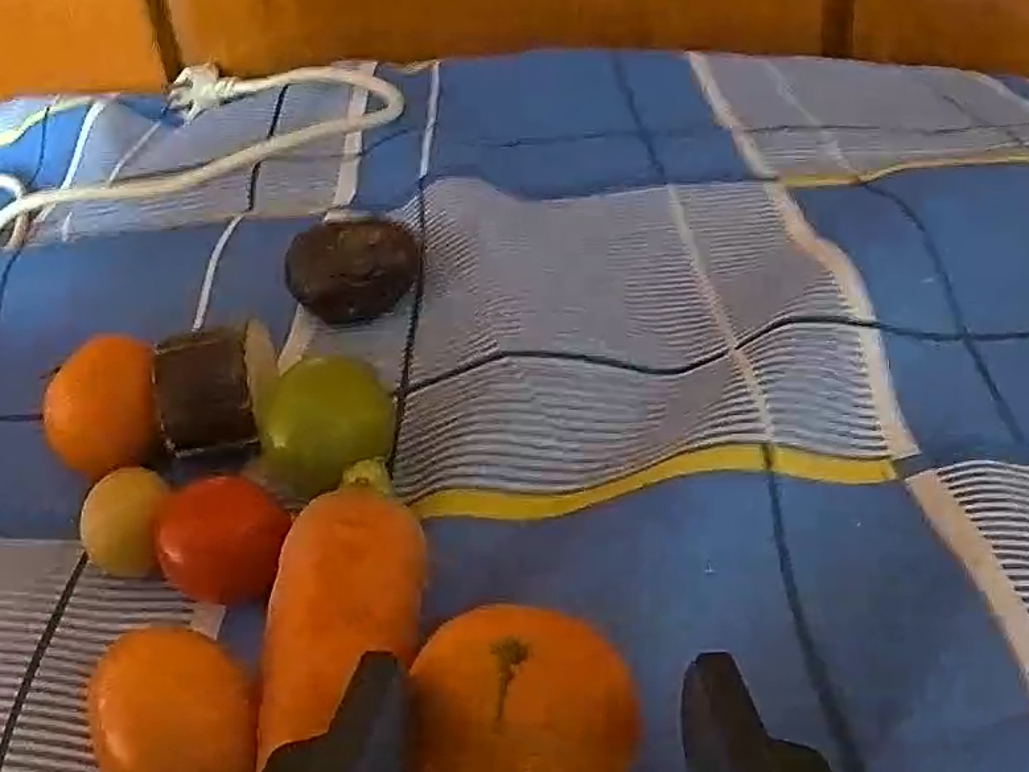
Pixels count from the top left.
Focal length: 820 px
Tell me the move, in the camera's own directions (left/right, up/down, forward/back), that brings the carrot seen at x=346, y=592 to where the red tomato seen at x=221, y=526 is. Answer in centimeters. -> left: 3.3 centimetres / up: 0.9 centimetres / forward: 2.2 centimetres
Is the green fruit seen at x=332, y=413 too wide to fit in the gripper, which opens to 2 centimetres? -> yes
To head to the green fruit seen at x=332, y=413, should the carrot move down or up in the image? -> up
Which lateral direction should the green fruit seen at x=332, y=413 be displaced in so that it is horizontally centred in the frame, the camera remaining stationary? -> right
